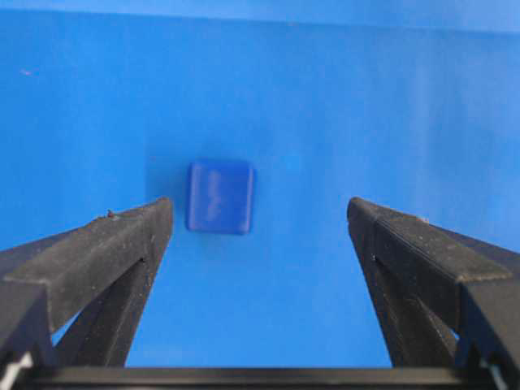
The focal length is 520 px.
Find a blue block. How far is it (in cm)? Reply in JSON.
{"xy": [219, 196], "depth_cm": 29.6}
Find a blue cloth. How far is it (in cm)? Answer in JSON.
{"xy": [325, 97], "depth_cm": 33.2}
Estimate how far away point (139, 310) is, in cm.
14.0
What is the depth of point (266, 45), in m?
0.327
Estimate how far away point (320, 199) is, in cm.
33.8
